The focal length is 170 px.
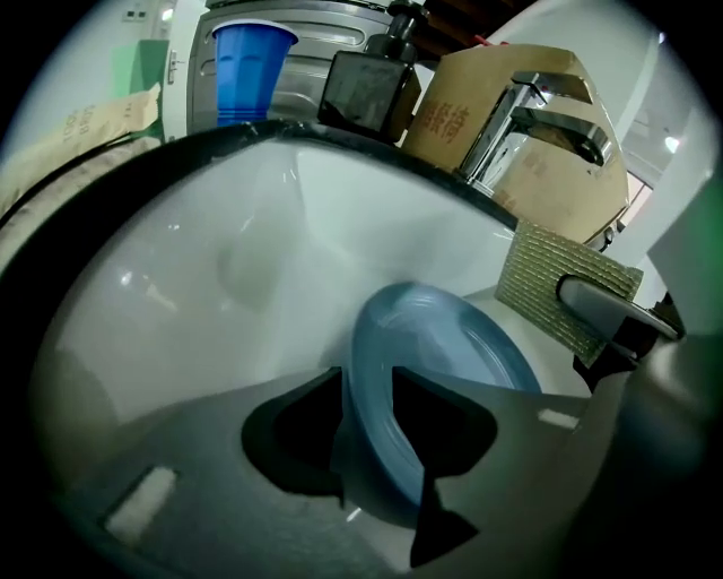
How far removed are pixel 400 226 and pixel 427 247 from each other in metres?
0.045

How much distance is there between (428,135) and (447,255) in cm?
40.9

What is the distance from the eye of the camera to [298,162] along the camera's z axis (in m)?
0.122

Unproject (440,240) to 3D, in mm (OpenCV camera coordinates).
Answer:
(90, -53, 190)

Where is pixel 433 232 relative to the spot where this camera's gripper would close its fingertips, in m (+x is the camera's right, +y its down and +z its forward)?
(0.071, -0.113, 0.073)

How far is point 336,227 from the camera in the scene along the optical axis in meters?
0.171

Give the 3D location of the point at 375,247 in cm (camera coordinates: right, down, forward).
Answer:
(1.3, -4.3, 19.2)

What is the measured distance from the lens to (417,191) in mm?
152

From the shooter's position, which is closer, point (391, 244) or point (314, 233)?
point (314, 233)

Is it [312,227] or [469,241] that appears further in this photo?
[469,241]

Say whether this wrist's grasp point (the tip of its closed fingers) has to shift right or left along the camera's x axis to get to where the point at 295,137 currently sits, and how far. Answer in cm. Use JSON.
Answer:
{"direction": "left", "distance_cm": 6.2}

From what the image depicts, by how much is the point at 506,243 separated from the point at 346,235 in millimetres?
217

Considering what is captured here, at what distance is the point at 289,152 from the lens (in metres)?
0.111

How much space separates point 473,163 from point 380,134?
0.134 meters

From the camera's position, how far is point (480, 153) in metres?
0.154

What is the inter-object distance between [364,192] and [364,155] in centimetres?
3.4

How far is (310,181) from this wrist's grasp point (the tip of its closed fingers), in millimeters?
159

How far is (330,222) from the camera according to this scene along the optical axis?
16.6cm

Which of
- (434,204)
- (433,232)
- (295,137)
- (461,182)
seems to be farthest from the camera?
(433,232)

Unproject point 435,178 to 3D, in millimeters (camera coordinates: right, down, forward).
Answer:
(66, -99, 137)

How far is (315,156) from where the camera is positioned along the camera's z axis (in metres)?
0.122

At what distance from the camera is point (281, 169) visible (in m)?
0.111

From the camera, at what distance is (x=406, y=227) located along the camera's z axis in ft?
0.585

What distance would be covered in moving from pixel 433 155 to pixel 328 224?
382 mm

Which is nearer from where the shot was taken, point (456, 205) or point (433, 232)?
point (456, 205)

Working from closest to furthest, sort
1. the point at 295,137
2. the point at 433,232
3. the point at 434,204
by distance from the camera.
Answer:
the point at 295,137
the point at 434,204
the point at 433,232
